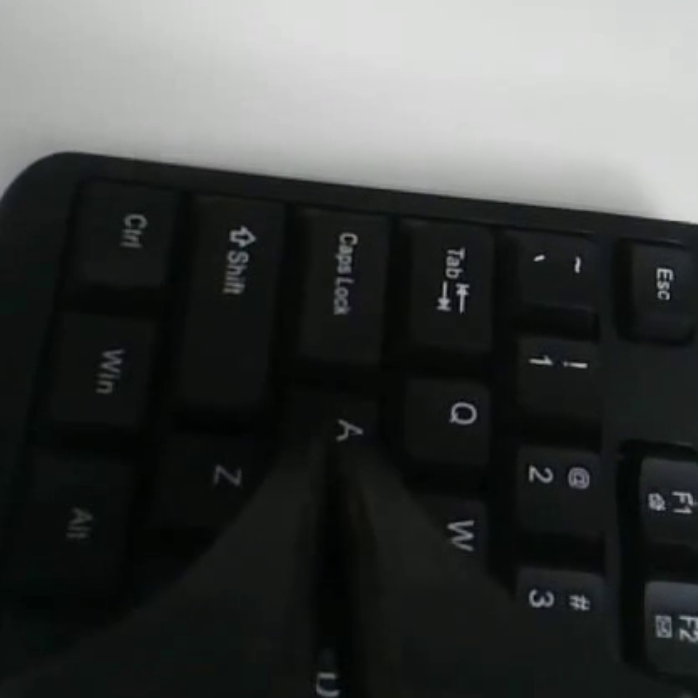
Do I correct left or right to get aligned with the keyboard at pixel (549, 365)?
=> Going by the photo, right.
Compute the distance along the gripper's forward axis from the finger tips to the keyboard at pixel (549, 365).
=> Close to 3 centimetres.
